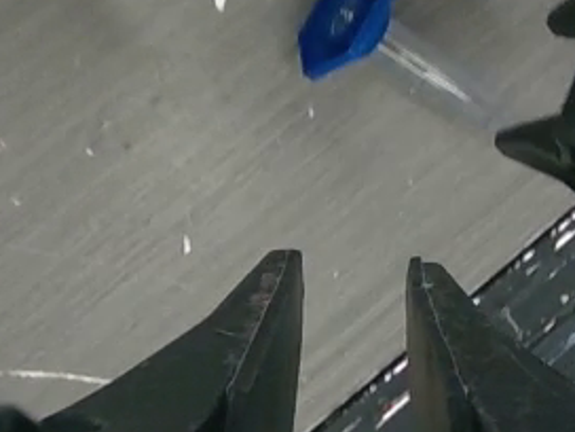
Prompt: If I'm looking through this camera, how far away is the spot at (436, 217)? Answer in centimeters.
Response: About 39.9cm

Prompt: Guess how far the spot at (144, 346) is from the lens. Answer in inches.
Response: About 14.7in

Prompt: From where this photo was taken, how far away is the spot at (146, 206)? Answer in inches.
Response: About 14.0in

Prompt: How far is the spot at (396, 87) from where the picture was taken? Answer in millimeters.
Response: About 374mm

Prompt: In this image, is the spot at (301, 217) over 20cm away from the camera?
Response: Yes

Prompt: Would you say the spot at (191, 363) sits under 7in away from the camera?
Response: Yes

